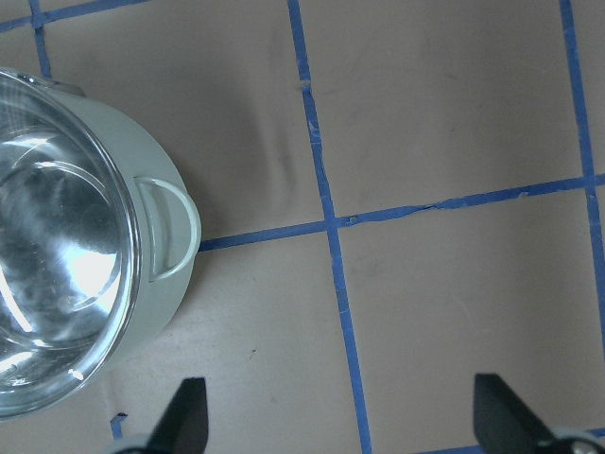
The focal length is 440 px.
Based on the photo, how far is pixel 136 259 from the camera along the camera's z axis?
0.288 metres

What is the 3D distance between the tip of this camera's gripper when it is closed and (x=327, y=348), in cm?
26.4

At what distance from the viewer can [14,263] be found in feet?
1.260

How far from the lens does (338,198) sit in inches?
15.95

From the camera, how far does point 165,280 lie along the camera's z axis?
328 millimetres

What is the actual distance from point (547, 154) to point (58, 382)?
0.439m

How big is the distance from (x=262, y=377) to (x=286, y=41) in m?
0.315

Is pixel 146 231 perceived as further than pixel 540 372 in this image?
No

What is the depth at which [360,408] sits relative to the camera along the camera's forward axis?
420 mm

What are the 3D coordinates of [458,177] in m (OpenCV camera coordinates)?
(0.139, -0.045, 0.396)

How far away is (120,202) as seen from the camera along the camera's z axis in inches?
11.25

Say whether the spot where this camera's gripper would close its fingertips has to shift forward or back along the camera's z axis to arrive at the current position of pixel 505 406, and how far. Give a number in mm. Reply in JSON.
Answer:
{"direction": "back", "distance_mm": 38}

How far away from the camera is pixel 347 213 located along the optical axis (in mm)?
406

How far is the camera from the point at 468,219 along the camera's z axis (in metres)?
0.399

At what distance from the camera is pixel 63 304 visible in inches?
15.04

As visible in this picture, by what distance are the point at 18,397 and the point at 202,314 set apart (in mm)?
158

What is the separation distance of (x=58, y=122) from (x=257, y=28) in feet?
0.641

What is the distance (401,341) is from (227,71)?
0.977 ft

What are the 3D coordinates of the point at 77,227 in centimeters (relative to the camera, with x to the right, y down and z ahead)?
(-19.7, 0.0, 38.1)

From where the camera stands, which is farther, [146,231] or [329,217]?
[329,217]

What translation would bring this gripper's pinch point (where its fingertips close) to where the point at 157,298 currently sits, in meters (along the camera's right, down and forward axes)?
(-0.121, -0.005, 0.166)

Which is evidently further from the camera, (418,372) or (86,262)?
(418,372)

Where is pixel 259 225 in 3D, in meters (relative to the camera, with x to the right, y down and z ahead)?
(-0.042, -0.001, 0.412)

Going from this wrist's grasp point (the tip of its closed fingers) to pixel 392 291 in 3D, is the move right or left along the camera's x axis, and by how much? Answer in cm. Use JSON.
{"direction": "right", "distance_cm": 7.0}

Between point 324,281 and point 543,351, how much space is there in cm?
21.1
